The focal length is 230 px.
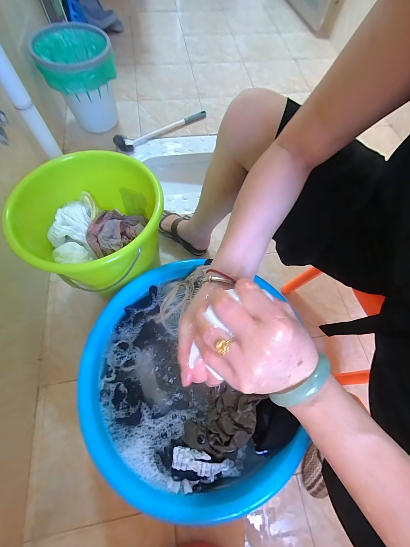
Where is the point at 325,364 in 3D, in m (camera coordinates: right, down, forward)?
(0.111, 0.084, 0.213)

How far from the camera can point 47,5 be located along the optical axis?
957mm

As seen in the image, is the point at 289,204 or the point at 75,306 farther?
the point at 75,306

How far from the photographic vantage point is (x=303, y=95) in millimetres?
1196

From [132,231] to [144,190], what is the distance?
11.1 centimetres

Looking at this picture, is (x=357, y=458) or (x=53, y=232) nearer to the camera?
(x=357, y=458)

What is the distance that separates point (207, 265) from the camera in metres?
0.558

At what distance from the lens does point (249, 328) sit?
18.7cm

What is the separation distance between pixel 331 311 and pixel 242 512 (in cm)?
55.8

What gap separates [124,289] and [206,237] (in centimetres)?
29.0

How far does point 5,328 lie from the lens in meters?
0.525

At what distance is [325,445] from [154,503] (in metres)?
0.386

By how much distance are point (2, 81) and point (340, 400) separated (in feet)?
3.041

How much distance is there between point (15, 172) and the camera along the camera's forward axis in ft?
2.065

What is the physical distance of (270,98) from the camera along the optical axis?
0.366 m

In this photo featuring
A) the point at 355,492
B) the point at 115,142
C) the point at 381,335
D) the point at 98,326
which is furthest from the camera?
the point at 115,142

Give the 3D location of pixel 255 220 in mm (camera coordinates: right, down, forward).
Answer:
(64, -68, 293)

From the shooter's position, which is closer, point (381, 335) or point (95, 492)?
point (381, 335)

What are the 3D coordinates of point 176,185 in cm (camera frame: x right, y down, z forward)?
(-13.3, -41.0, 107.2)

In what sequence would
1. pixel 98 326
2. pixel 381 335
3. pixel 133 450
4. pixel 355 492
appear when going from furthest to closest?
pixel 98 326, pixel 133 450, pixel 381 335, pixel 355 492

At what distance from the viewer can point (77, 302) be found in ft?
2.295

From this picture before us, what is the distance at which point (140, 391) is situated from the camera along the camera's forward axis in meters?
0.499

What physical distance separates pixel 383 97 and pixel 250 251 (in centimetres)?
19.4
